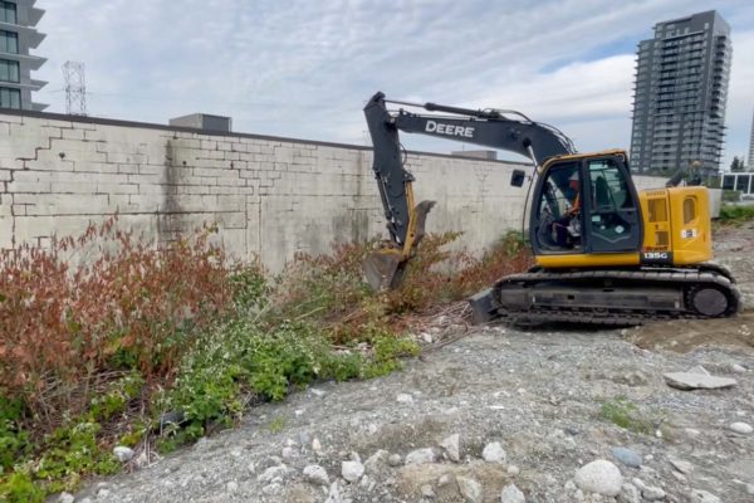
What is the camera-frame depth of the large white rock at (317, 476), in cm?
292.0
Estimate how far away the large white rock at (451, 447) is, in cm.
311.0
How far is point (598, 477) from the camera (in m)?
2.686
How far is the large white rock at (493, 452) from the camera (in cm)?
301.6
